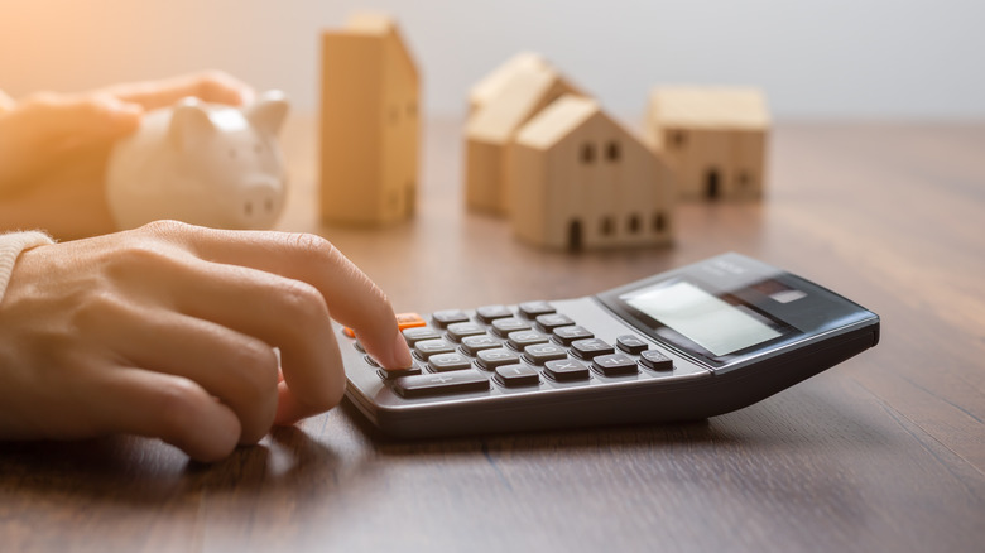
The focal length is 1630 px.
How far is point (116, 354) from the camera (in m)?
0.439
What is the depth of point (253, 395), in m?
0.443
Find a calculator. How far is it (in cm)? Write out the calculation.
Location: (610, 355)
Edges: (349, 389), (875, 317)
Size in pixels = sqrt((875 - 349)^2 + (389 - 317)^2) = 531 px
True size ≈ 16.2 cm
Depth = focal length * true size / size in pixels = 1630 * 16.2 / 531 = 49.7 cm
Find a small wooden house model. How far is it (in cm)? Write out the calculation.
Location: (369, 123)
Edges: (369, 14), (369, 224)
Size in pixels = 224 - 14 = 210 px
True size ≈ 10.9 cm
Depth = focal length * true size / size in pixels = 1630 * 10.9 / 210 = 84.6 cm
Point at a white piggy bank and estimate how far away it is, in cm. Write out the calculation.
Location: (201, 166)
Edges: (106, 184), (279, 150)
Size in pixels = sqrt((279 - 106)^2 + (184 - 150)^2) = 176 px
True size ≈ 7.7 cm
Depth = focal length * true size / size in pixels = 1630 * 7.7 / 176 = 71.3 cm
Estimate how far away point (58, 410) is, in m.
0.442
